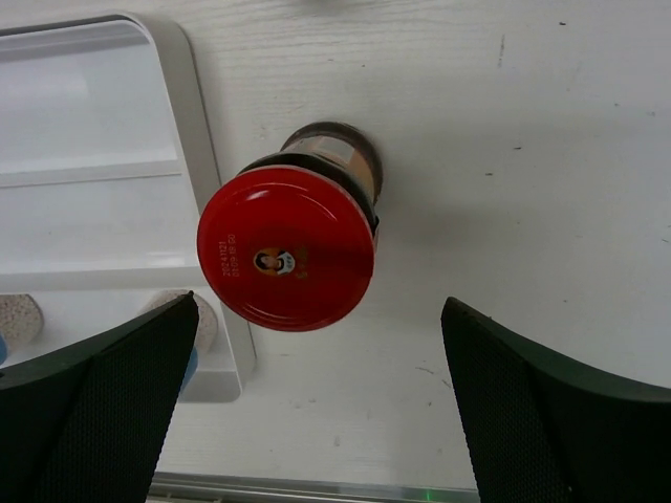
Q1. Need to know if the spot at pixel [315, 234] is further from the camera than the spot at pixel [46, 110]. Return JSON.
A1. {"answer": false}

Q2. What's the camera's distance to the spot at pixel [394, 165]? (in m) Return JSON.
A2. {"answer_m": 0.262}

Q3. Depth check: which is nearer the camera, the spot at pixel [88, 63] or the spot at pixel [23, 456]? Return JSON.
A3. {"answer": "spot at pixel [23, 456]"}

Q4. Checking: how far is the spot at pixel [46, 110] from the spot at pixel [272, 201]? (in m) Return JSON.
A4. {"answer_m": 0.226}

